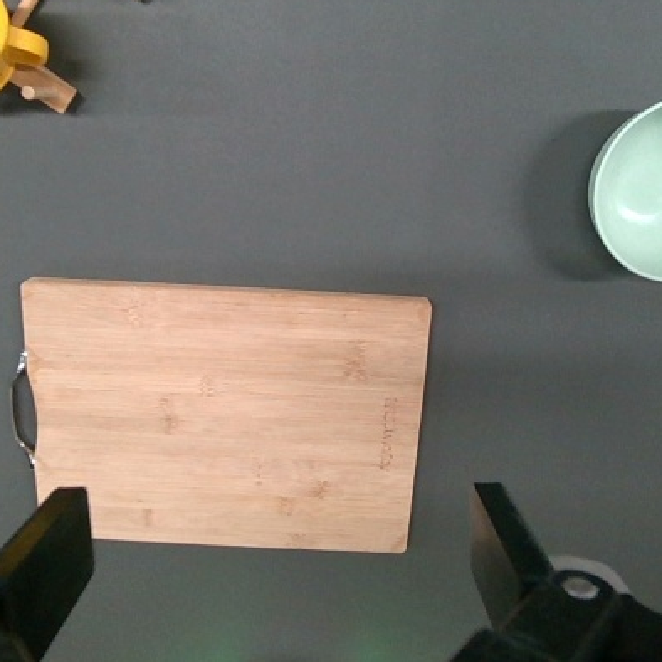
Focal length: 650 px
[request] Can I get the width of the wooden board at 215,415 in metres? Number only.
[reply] 0.324
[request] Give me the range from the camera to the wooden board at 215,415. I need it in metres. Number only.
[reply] 0.549
